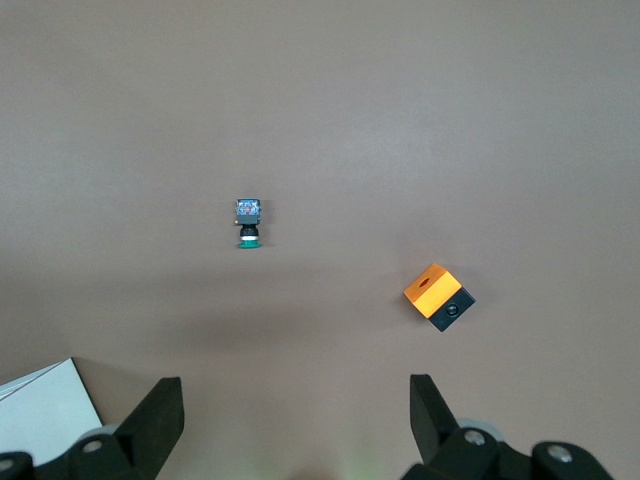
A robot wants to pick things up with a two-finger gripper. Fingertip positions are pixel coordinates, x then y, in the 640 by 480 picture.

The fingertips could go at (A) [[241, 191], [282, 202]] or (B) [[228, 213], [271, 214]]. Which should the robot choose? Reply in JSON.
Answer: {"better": "B", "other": "slips"}

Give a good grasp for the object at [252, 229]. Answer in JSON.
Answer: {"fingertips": [[233, 223], [267, 222]]}

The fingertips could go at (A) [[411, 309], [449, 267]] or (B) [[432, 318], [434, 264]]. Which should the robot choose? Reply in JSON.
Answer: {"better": "A", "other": "finger_hits_object"}

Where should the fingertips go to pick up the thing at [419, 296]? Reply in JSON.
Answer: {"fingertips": [[417, 315], [460, 278]]}

